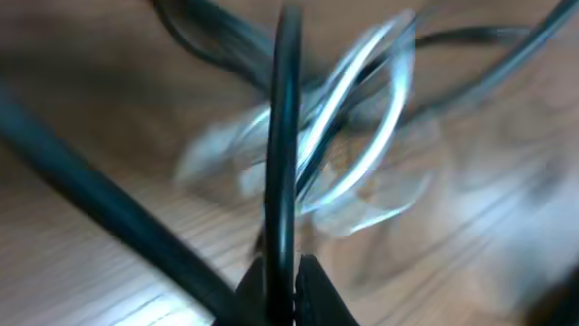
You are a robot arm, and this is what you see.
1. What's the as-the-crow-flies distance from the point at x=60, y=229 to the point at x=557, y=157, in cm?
47.8cm
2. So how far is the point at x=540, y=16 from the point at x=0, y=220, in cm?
54.6cm
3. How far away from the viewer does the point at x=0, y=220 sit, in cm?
15.2cm
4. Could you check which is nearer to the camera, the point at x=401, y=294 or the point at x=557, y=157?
the point at x=401, y=294
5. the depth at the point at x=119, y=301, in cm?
17.0cm
